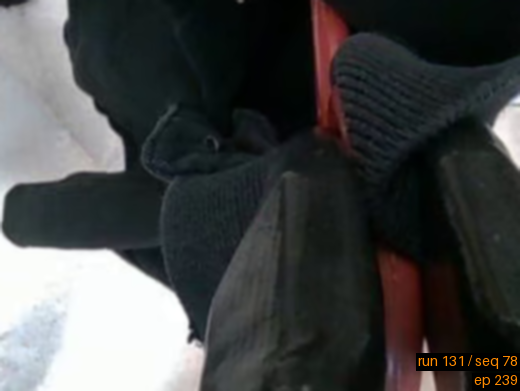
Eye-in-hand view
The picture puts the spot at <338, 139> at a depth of 8cm.
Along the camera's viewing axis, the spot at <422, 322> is 7cm out.
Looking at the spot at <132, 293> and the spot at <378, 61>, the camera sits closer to the spot at <378, 61>.
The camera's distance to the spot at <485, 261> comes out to 6cm.
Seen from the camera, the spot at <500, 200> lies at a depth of 6cm.
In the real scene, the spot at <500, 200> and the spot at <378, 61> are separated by 2cm, point to point.
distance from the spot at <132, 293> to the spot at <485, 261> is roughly 83cm
